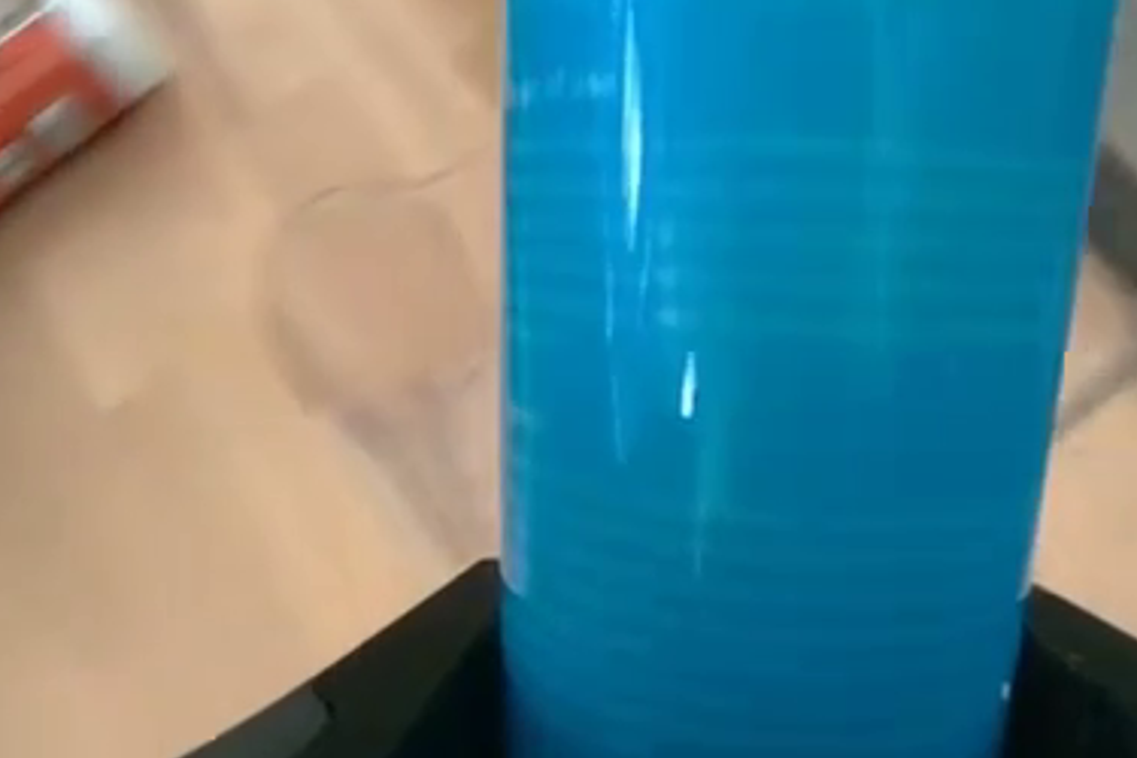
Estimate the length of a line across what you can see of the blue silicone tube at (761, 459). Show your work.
Actual size ≈ 4.1 cm
Edges: (507, 458), (1044, 462)
Apparent size = √((1044 − 507)² + (462 − 458)²) = 537 px
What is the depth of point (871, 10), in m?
0.062
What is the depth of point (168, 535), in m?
0.350
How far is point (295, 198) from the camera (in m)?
0.387
